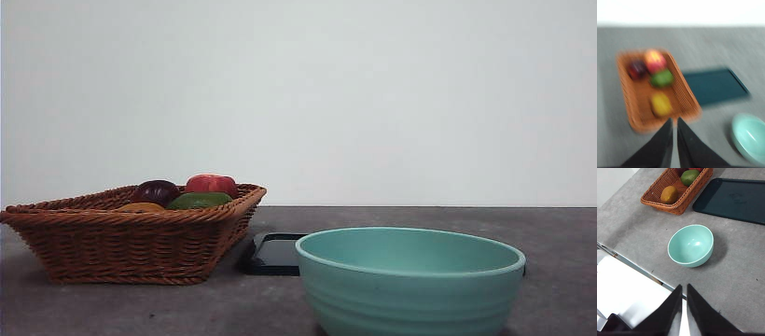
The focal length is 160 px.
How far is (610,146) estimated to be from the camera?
386mm

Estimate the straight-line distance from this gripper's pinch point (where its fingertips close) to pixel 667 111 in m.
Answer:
0.318

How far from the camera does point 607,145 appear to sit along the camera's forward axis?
1.262ft

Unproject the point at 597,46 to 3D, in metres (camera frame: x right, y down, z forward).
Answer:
(-0.340, -0.151, 0.637)

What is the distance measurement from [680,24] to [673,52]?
0.262 m

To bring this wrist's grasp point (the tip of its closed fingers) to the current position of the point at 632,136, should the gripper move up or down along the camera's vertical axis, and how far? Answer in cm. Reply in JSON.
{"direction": "down", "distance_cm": 10.8}

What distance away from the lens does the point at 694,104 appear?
451mm

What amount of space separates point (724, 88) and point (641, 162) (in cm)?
57.4

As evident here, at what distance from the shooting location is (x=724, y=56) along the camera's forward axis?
77.2 centimetres

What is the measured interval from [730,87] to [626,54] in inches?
15.94

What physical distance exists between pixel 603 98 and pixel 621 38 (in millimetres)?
339

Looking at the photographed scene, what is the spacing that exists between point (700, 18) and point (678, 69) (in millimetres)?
502

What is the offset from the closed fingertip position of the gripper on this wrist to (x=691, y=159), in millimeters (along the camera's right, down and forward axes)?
(8, 4, -51)

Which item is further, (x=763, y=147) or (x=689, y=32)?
(x=689, y=32)

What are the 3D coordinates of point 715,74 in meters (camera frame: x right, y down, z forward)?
(0.144, -0.040, 0.662)

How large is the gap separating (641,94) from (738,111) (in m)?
0.333

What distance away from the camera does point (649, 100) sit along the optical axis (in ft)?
1.617

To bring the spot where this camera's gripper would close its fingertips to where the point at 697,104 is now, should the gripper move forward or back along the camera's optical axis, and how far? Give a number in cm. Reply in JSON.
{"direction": "forward", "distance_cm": 32.4}

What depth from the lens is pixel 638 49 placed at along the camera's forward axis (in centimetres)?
68.0

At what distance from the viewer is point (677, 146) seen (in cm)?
11.5

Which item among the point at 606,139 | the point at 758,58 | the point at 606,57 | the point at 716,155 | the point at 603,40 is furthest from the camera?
the point at 758,58

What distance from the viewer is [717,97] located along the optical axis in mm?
573

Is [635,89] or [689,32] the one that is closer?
[635,89]

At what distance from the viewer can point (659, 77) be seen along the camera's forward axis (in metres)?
0.503

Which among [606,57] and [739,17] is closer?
[606,57]

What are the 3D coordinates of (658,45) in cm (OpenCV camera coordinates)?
(-10.2, -17.8, 72.8)

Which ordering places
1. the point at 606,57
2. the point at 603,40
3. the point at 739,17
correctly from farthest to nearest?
the point at 739,17, the point at 603,40, the point at 606,57
